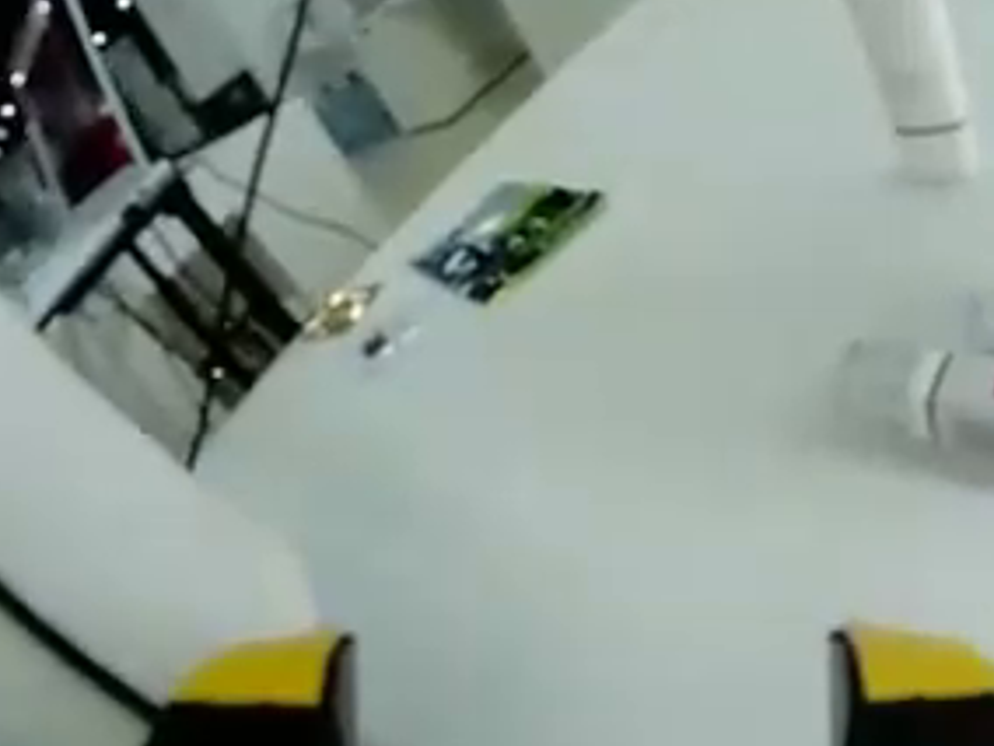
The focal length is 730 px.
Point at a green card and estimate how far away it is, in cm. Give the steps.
Location: (509, 243)
Endpoints: (447, 289), (566, 185)
Size in the image = √((566 - 447)² + (289 - 185)²) = 158 px
Real size ≈ 12.4 cm
Distance from the camera = focal length · real size / size in the image = 730 · 12.4 / 158 = 57.3 cm
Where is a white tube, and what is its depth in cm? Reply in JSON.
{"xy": [887, 5], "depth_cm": 30.3}
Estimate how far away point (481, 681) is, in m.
0.258
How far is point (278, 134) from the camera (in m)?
1.993
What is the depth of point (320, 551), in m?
0.365
